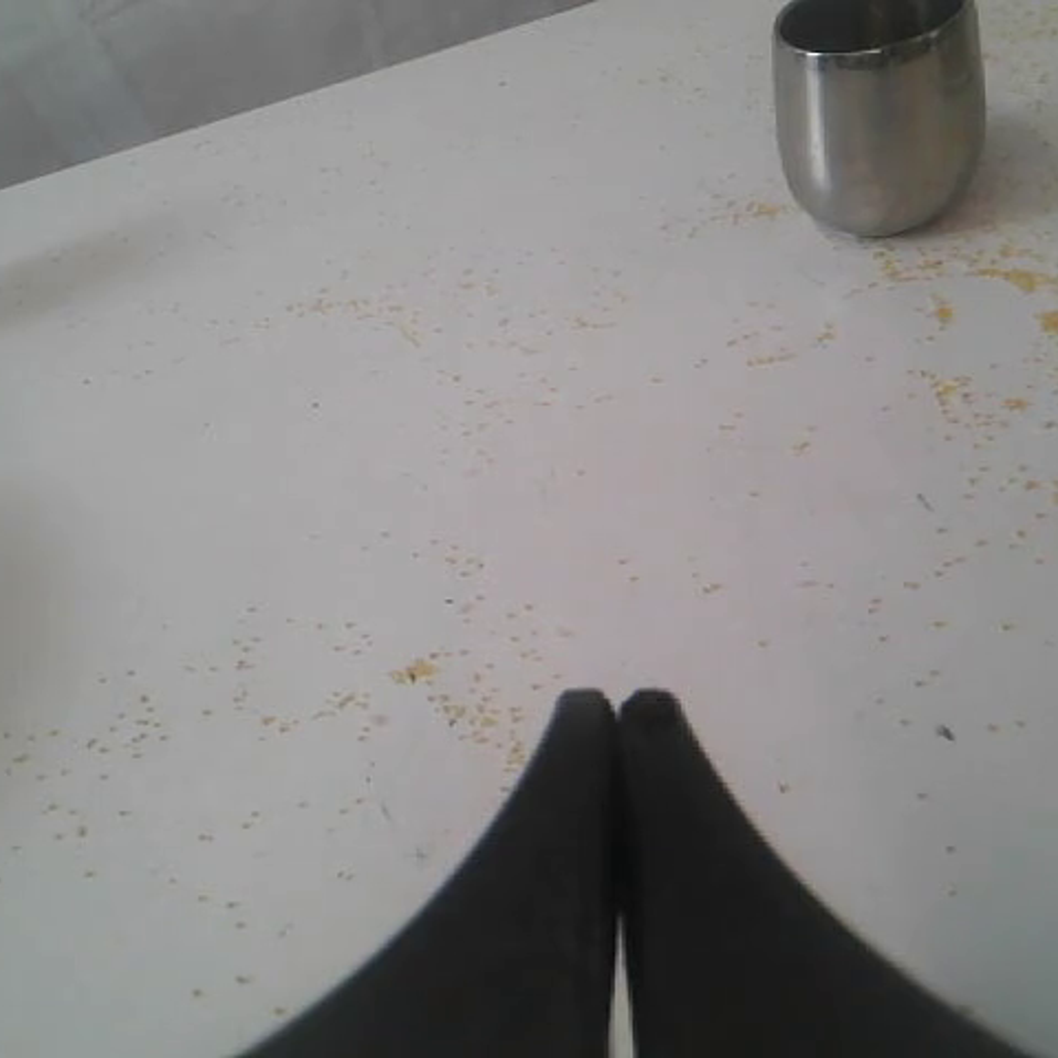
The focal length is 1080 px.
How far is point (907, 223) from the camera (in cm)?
39.1
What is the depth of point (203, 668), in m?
0.330
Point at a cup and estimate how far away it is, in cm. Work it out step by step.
Position in the image: (880, 82)
Edges: (776, 117), (984, 117)
Span in pixels = 984 - 776 = 208 px
Actual span ≈ 7.1 cm
Distance from the camera = focal length · actual span / span in pixels = 1080 · 7.1 / 208 = 36.9 cm
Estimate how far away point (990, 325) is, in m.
0.357
